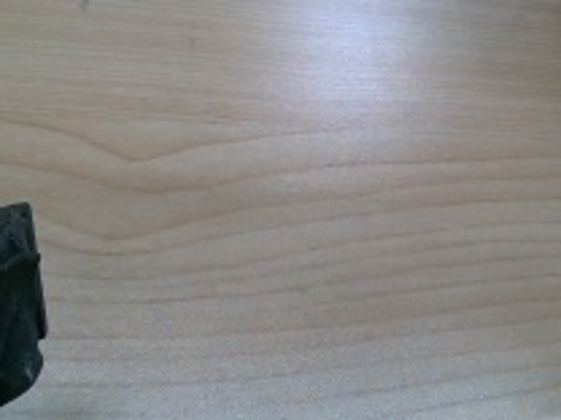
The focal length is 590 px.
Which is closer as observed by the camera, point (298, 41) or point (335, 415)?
point (335, 415)

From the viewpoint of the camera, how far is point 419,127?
0.17m

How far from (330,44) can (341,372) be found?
11.3cm

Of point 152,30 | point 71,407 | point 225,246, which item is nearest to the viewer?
point 71,407

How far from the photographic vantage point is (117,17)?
18.4cm

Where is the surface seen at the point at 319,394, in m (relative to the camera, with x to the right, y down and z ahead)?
(0.008, 0.037, 0.116)

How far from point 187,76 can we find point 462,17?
0.11 meters

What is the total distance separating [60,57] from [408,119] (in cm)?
10.3

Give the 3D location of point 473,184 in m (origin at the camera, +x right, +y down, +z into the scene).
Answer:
(0.052, -0.007, 0.159)

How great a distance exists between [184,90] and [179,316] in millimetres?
72

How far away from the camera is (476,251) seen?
0.474ft

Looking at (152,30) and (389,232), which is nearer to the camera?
(389,232)

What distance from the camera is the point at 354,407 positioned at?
0.378 ft

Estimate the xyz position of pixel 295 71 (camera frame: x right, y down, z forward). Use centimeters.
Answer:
(0.4, -4.2, 17.9)

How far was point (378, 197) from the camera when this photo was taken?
151mm

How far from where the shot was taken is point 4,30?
0.17m

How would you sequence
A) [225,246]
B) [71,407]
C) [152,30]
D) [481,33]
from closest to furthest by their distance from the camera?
[71,407] → [225,246] → [152,30] → [481,33]

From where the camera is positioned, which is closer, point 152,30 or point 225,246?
point 225,246

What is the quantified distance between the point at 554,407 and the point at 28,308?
0.10 metres

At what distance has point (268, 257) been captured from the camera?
0.14 metres

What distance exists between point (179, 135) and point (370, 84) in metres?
0.06

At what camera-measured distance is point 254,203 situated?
0.474 ft

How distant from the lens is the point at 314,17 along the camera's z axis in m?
0.20
